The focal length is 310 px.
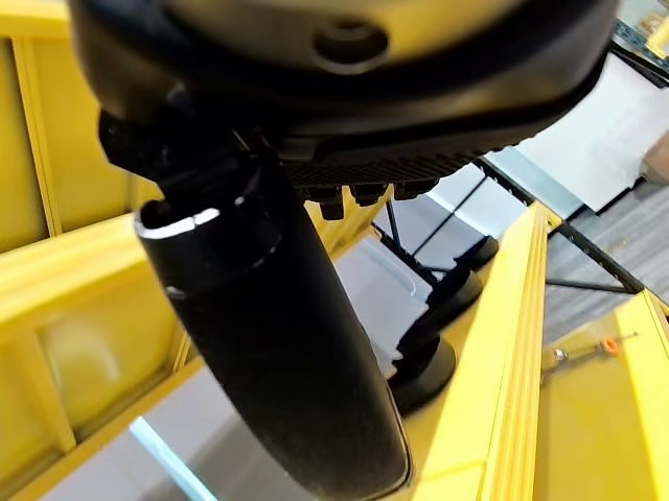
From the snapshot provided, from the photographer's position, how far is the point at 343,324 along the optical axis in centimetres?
6.7

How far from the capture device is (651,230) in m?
1.145

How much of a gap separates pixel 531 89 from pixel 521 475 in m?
0.375

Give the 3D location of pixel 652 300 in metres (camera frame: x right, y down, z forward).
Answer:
(0.783, 0.098, 0.767)

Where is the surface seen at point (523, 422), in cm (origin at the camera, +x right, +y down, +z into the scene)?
(20.9, 17.9, 34.8)

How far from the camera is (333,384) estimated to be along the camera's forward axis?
0.219 feet

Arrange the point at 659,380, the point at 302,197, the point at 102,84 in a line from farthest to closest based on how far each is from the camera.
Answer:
1. the point at 659,380
2. the point at 302,197
3. the point at 102,84

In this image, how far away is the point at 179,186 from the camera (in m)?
0.055

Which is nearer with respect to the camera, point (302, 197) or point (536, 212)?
point (302, 197)

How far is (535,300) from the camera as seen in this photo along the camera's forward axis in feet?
1.797

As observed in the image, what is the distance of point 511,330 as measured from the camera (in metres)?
0.471

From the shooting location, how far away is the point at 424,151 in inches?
2.52

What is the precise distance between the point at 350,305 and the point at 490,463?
32.8cm

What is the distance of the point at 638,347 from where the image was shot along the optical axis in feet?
2.238

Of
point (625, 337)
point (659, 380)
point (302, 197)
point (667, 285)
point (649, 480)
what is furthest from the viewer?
point (667, 285)

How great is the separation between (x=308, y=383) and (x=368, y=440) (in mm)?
26

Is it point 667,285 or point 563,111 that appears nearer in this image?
point 563,111

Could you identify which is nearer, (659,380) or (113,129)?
(113,129)

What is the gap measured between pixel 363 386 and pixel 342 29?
0.220 feet

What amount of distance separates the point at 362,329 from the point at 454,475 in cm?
34.1

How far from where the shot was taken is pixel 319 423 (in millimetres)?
69

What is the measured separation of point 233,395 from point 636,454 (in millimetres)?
741

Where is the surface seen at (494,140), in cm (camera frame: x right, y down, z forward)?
(3.1, -2.3, 6.0)
